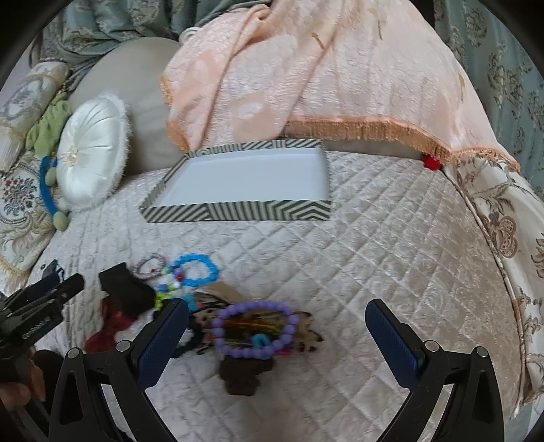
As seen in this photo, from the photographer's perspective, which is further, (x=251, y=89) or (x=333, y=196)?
(x=251, y=89)

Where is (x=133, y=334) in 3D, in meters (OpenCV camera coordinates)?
(-0.172, 0.114, 0.197)

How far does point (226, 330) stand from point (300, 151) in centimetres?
39.9

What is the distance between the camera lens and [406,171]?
37.6 cm

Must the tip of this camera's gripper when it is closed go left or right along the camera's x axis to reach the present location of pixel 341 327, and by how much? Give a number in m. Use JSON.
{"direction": "right", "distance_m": 0.065}

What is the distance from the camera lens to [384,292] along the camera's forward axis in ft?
0.675

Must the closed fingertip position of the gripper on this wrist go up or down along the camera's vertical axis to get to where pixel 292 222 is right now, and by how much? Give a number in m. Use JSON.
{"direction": "up", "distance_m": 0.064}

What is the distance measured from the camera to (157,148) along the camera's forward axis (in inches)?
20.92

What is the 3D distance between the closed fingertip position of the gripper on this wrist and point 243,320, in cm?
6.7

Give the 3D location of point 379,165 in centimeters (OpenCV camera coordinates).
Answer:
(22.8, -16.2, 38.9)

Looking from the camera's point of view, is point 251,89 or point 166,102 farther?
point 166,102

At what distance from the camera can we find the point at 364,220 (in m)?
0.285

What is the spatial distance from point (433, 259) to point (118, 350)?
0.319 metres

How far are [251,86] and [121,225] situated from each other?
1.367 ft

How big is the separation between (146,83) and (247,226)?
55.5 centimetres

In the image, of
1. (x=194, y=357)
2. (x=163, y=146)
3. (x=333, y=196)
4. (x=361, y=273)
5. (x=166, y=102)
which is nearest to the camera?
(x=194, y=357)

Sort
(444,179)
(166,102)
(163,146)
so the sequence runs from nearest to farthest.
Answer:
(444,179)
(166,102)
(163,146)

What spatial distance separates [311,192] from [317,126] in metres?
0.185

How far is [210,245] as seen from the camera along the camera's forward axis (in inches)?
11.29

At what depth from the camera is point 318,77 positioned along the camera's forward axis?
332 mm

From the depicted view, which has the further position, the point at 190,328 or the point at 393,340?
the point at 190,328

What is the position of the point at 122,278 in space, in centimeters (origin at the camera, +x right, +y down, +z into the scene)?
(-19.8, 4.9, 22.0)

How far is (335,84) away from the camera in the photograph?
1.099 feet

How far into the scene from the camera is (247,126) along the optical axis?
16.53 inches

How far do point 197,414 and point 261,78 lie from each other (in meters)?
0.565

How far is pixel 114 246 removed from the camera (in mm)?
317

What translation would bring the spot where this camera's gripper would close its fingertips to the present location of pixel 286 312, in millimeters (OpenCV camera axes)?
(10, 27, 50)
